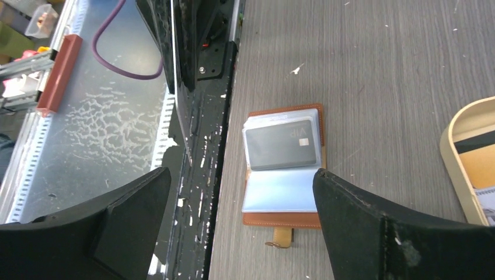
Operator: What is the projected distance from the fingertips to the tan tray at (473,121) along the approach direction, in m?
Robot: Approx. 0.092 metres.
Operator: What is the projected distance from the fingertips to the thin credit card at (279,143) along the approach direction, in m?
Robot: Approx. 0.122 metres.
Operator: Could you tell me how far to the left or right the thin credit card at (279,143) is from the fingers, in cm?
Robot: Maybe 4.7 centimetres right.
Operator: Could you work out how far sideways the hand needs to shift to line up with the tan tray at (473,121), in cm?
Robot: Looks like 22.9 centimetres right.
